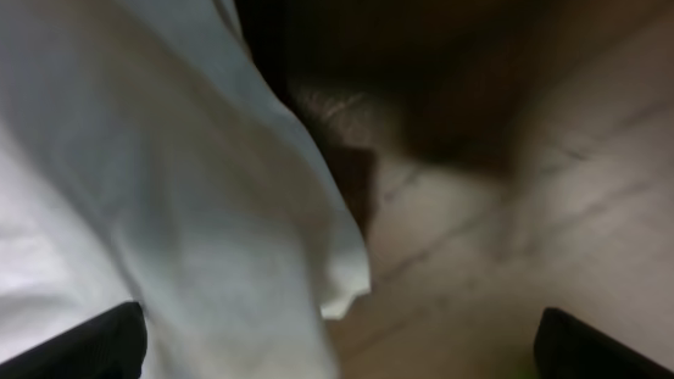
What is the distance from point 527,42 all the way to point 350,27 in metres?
0.037

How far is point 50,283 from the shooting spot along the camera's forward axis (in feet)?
0.468

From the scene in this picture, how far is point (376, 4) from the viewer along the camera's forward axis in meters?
0.084

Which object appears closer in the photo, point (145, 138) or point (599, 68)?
point (599, 68)

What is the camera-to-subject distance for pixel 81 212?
122mm

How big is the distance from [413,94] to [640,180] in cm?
5.7

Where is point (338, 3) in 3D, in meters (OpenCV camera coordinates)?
(0.000, -0.040, 0.085)

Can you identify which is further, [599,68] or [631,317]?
[631,317]

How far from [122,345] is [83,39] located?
0.243 feet

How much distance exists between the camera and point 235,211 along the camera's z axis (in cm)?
11.3

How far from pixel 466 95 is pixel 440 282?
2.20 inches

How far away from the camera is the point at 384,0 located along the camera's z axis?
83mm

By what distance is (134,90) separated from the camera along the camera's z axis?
4.04 inches

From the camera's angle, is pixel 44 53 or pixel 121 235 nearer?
pixel 44 53

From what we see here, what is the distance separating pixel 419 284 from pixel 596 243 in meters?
0.048

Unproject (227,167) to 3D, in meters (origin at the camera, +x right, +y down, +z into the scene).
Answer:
(-0.030, -0.006, 0.108)

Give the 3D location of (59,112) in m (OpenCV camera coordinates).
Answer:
(-0.076, -0.021, 0.108)

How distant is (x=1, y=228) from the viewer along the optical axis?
132mm

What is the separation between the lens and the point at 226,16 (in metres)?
0.089

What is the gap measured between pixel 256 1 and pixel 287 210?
53mm

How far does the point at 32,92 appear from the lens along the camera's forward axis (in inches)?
4.16
